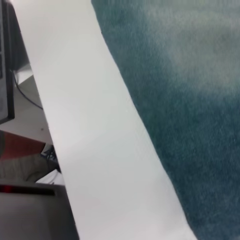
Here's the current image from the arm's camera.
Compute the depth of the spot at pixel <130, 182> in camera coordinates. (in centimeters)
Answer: Somewhere near 23.8 cm.
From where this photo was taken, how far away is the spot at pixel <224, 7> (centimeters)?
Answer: 23.5 cm.
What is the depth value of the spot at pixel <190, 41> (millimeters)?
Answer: It's about 242 mm away.
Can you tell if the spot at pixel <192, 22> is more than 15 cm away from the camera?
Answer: yes
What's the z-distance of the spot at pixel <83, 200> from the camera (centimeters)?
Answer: It's 25.4 cm away.
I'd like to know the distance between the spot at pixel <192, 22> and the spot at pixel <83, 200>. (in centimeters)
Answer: Straight line: 17.1 cm.
